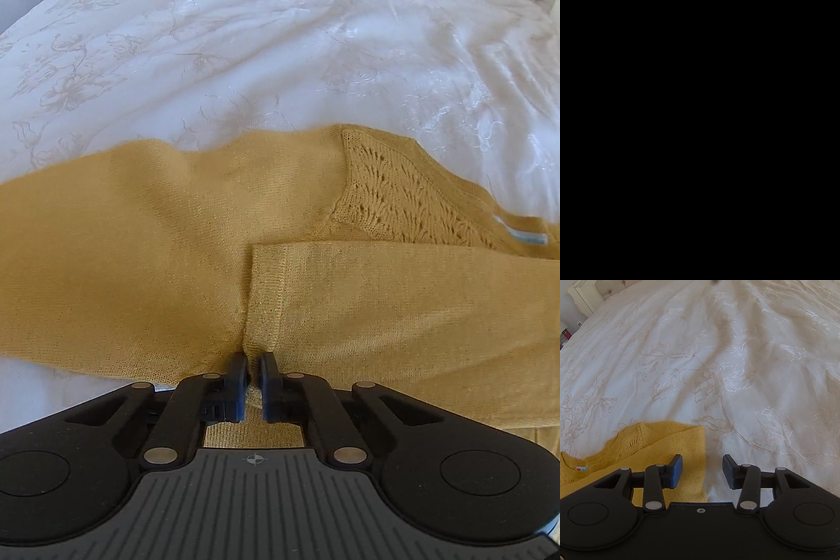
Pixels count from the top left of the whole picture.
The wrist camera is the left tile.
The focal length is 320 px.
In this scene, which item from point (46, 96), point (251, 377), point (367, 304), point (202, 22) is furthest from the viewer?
point (202, 22)

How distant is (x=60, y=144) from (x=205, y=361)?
19.0 cm

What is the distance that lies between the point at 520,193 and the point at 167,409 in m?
0.270

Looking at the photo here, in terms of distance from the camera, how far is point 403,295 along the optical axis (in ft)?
0.505

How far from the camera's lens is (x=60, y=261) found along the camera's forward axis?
14.4 centimetres

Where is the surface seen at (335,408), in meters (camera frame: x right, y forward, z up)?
(0.015, 0.081, -0.034)

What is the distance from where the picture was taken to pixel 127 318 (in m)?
0.139

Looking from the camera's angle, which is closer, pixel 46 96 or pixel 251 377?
pixel 251 377

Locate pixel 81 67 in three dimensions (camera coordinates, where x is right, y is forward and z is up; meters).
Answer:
(-0.186, 0.213, 0.209)

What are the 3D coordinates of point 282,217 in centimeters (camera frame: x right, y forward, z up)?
(0.2, 16.3, 3.2)

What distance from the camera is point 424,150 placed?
0.620 ft

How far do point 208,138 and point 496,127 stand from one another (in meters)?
0.252

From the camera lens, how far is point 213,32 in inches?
9.21

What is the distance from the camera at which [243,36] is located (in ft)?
0.759

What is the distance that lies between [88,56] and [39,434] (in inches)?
13.21

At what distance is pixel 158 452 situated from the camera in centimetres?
5.8

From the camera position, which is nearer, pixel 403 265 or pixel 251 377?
pixel 251 377

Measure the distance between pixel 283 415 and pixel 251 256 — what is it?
81mm

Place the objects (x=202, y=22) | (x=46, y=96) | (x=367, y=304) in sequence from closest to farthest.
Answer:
(x=367, y=304), (x=46, y=96), (x=202, y=22)

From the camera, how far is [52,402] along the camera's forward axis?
0.397 feet

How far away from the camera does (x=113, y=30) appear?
0.237 metres
